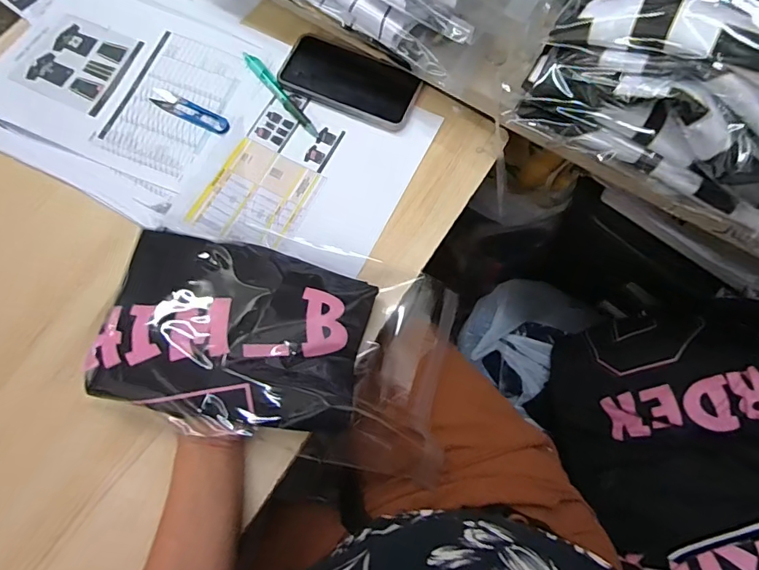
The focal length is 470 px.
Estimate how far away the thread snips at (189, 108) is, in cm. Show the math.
Edge pixels: (152, 94), (228, 131)
True size across the view: about 10.1 cm
Size in the image = sqrt((228 - 152)^2 + (131 - 94)^2) = 85 px
Depth = focal length * true size / size in the image = 470 * 10.1 / 85 = 55.8 cm
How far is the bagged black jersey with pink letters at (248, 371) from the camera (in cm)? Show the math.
Edge pixels: (102, 323), (434, 389)
True size across the view: about 34.1 cm
Size in the image = sqrt((434 - 102)^2 + (389 - 323)^2) = 338 px
Depth = focal length * true size / size in the image = 470 * 34.1 / 338 = 47.4 cm
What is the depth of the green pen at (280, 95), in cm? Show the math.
Edge pixels: (244, 52), (318, 136)
True size across the view: about 13.5 cm
Size in the image = sqrt((318 - 244)^2 + (136 - 52)^2) = 112 px
Depth = focal length * true size / size in the image = 470 * 13.5 / 112 = 56.7 cm
